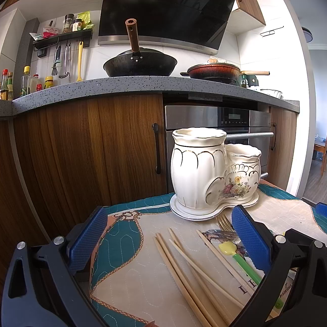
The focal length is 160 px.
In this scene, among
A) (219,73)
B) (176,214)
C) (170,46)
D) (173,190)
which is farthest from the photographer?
(170,46)

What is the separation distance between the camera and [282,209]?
242 millimetres

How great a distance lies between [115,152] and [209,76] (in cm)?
63.9

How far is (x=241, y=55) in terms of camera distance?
105.6 cm

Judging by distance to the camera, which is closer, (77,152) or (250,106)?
(77,152)

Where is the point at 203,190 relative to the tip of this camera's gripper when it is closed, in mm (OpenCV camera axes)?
(54, 3, 85)

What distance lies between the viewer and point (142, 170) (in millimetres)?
461

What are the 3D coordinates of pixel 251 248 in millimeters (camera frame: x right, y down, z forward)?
(53, 52, 73)

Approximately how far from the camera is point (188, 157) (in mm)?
211

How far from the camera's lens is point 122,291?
13.0 centimetres

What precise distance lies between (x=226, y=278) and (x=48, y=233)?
1.799ft

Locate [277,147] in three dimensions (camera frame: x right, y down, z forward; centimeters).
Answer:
(66.6, -9.7, 72.4)

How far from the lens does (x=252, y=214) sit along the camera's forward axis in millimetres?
250

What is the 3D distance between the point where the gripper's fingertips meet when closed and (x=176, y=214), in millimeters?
131

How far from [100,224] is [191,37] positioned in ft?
3.943

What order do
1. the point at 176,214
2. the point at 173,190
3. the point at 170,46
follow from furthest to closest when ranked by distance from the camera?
1. the point at 170,46
2. the point at 173,190
3. the point at 176,214

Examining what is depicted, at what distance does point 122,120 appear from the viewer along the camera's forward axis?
398mm

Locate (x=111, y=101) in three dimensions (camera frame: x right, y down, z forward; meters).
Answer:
(-0.140, -0.163, 0.372)

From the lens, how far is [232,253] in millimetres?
173

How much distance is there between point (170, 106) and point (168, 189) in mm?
266

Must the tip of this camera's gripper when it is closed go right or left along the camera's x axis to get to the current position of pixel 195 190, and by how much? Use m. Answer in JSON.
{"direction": "right", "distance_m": 0.043}

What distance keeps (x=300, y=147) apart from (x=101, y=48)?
1.508 meters

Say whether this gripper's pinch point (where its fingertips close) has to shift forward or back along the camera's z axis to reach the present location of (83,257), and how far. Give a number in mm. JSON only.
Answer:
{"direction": "back", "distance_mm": 62}

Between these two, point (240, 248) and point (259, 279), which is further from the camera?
point (240, 248)

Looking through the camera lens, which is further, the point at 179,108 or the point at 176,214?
the point at 179,108

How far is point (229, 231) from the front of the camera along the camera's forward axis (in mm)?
218

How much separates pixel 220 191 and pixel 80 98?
1.242ft
